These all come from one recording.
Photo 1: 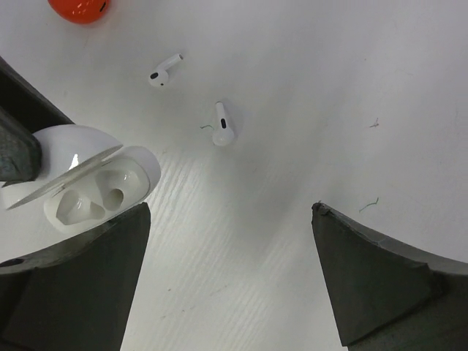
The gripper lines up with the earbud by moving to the left.
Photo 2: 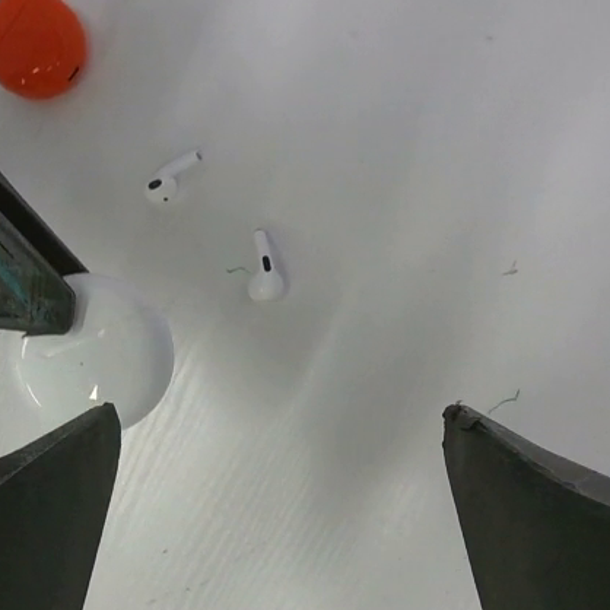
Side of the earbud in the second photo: left.
